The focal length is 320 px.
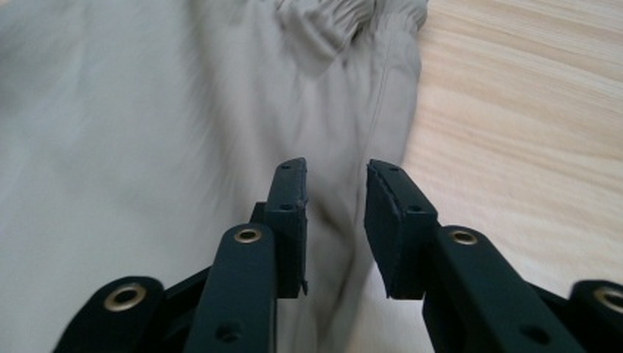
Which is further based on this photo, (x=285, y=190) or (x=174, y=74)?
(x=174, y=74)

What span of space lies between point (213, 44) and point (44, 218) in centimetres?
12.3

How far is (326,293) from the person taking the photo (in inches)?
3.92

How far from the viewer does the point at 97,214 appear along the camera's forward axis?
0.139 m

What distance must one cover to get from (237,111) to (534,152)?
14.9 centimetres

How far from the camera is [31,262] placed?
0.421 ft

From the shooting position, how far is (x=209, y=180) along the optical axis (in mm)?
143

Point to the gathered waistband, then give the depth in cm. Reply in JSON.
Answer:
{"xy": [346, 18], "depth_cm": 19.0}

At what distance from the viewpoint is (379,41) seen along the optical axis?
7.26 inches

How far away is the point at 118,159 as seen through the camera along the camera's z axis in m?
0.153

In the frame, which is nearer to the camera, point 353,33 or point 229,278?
point 229,278

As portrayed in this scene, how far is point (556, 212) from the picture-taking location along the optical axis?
0.139m

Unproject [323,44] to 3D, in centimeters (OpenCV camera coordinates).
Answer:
(0.8, -7.6, 18.2)

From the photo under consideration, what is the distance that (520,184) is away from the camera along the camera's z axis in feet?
0.478

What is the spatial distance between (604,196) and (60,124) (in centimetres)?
26.5

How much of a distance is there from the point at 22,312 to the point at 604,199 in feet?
0.800

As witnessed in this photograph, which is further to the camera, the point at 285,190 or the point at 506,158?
the point at 506,158

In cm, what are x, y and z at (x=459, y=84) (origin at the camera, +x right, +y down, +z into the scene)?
(8.4, -5.2, 17.9)
